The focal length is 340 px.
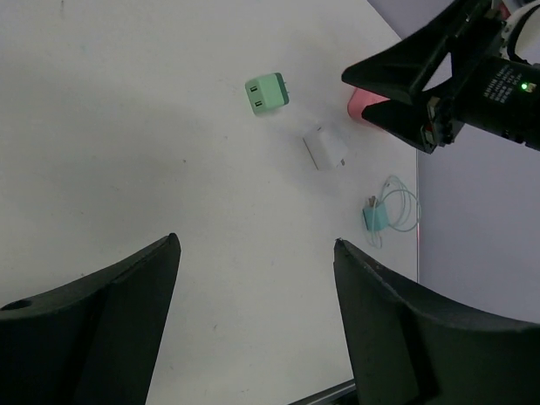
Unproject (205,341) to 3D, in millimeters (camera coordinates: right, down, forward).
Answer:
(-68, 146, 356)

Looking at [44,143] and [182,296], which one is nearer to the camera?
[44,143]

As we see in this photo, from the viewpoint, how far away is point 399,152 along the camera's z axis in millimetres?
732

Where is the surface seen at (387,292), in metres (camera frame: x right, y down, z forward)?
(0.030, 0.023, 0.087)

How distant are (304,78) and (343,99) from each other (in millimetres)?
104

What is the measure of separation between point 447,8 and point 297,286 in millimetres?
349

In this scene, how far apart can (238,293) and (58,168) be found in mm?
223

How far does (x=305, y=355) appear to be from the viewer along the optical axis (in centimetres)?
46.9

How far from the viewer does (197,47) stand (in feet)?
1.225

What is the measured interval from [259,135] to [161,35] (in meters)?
0.156

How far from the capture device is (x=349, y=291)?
4.81 inches

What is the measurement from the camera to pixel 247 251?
405 mm

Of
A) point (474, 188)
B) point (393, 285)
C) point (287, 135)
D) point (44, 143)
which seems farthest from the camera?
point (474, 188)

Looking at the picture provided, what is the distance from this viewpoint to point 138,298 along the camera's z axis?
106 mm

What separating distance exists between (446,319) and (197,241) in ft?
1.025

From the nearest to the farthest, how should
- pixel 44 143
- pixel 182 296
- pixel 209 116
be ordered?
pixel 44 143 → pixel 182 296 → pixel 209 116

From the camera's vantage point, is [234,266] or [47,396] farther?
[234,266]

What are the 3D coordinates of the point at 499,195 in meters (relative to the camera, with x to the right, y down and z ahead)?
(0.500, -0.014, 0.737)

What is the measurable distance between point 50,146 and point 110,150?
4.7 centimetres

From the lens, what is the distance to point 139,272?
106 mm

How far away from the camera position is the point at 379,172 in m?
0.661

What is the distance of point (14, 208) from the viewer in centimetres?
24.8

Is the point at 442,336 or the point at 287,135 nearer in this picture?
the point at 442,336
